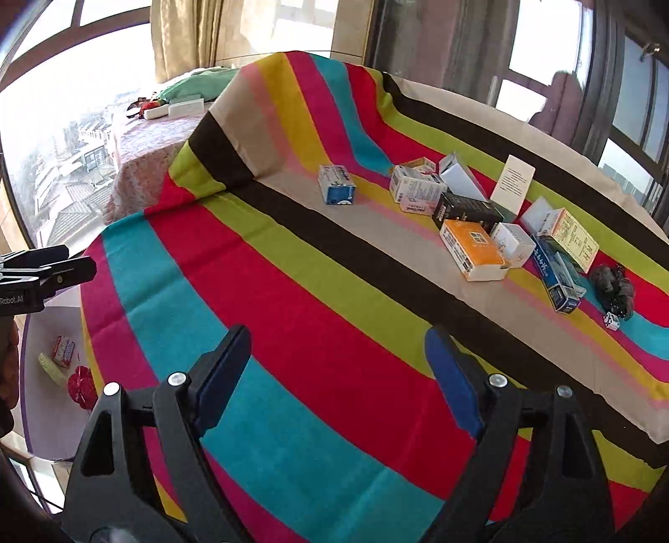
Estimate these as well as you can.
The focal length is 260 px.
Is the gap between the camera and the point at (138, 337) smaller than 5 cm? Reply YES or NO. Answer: NO
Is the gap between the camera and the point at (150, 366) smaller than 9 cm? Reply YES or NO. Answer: NO
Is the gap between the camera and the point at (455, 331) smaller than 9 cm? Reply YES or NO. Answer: NO
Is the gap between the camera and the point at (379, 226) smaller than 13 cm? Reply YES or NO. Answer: NO
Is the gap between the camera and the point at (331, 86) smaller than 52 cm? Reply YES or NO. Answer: YES
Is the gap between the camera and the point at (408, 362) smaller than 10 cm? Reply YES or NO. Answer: NO
